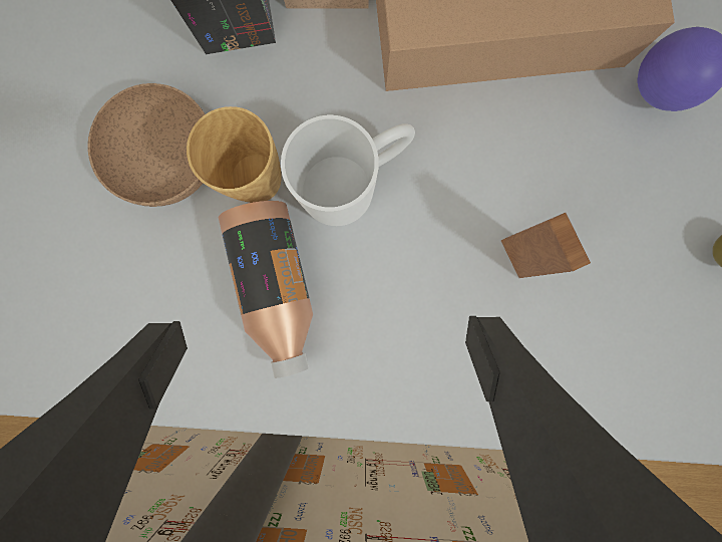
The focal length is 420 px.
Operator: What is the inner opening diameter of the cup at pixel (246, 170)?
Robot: 0.06 m
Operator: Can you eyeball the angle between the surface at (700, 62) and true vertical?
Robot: 66 deg
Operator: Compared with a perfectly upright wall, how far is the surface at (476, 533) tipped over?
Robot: 0 deg
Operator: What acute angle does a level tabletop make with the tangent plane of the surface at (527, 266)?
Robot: 90 deg
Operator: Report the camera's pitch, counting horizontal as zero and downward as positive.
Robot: 86 deg
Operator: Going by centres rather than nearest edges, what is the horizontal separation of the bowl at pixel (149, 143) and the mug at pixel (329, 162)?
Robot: 0.16 m
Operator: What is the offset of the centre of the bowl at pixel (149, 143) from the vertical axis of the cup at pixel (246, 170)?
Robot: 0.09 m
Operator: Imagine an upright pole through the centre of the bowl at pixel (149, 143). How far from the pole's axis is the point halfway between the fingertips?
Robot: 0.23 m
